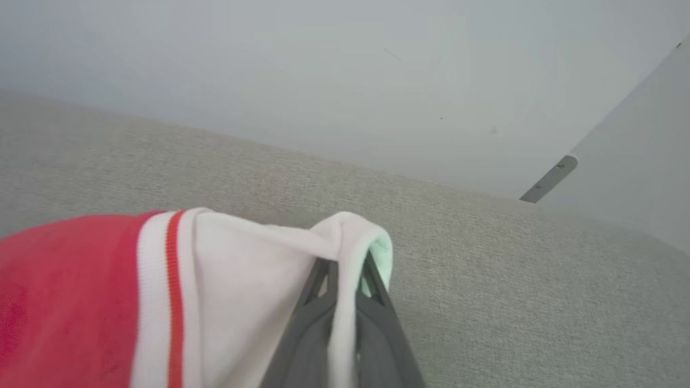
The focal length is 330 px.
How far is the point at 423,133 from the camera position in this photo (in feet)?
1.34

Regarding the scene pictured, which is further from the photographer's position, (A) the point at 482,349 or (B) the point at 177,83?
(B) the point at 177,83

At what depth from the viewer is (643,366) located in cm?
24.6

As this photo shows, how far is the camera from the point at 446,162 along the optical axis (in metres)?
0.45

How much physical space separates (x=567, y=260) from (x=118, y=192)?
1.197ft

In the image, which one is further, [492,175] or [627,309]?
[492,175]

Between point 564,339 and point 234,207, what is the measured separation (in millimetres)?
263

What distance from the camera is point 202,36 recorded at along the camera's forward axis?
12.98 inches

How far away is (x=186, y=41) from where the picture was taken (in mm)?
336

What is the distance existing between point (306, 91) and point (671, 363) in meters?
0.41

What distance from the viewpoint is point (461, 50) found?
317 millimetres

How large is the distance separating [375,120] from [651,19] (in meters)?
0.26

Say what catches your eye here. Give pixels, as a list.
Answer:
- white sleeve (246, 277)

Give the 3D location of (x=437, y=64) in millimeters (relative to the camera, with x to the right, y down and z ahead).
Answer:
(92, -128, 332)

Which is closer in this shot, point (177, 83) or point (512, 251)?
point (512, 251)

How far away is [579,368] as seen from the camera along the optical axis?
0.23m

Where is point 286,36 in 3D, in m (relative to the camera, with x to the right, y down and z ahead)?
(-0.057, -0.153, 0.324)

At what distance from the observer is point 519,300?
0.25m
